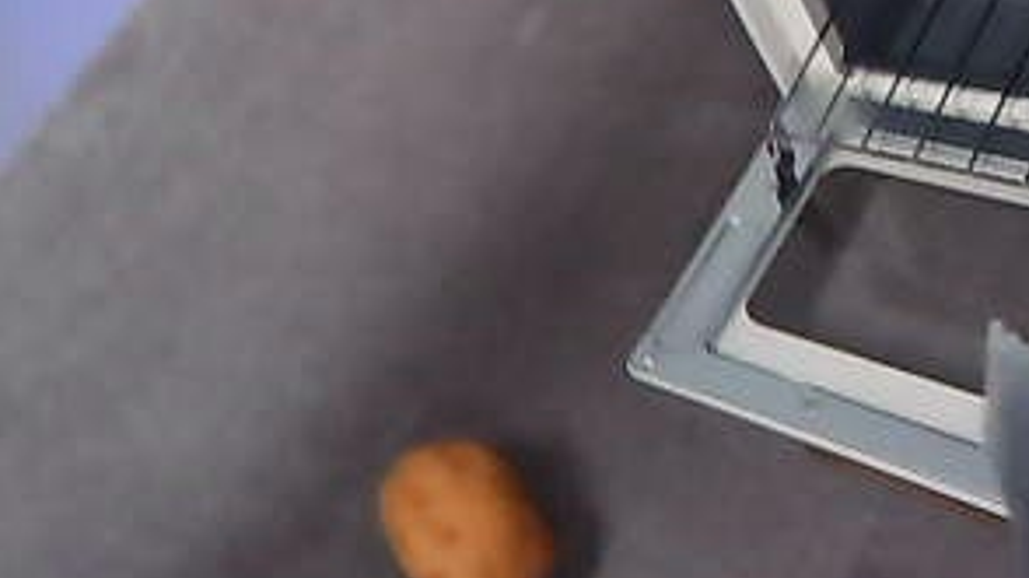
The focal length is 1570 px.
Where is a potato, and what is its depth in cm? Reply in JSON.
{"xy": [477, 548], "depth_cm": 63.6}
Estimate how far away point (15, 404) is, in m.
0.879
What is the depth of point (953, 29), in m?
0.709
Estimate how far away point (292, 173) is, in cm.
90.0
